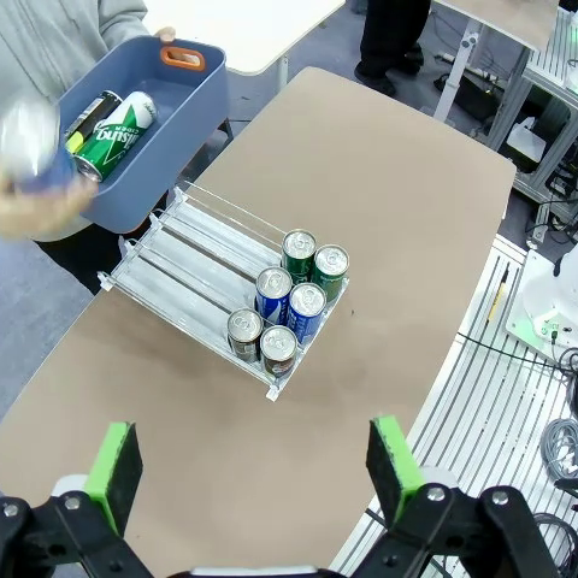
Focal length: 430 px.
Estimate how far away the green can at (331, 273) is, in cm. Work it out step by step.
Actual span ≈ 4.4 cm
Edge pixels: (314, 267), (343, 277)
Span in the image = sqrt((343 - 314)^2 + (277 - 267)^2) = 31 px
Depth = focal length * actual span / span in the image = 430 * 4.4 / 31 = 61.0 cm
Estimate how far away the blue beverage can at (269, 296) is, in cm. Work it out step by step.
Actual span ≈ 4.4 cm
Edge pixels: (257, 296), (288, 296)
Span in the image = 288 - 257 = 31 px
Depth = focal length * actual span / span in the image = 430 * 4.4 / 31 = 61.0 cm
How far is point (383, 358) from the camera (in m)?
0.71
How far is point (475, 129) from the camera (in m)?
2.14
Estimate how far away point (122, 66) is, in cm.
59.2
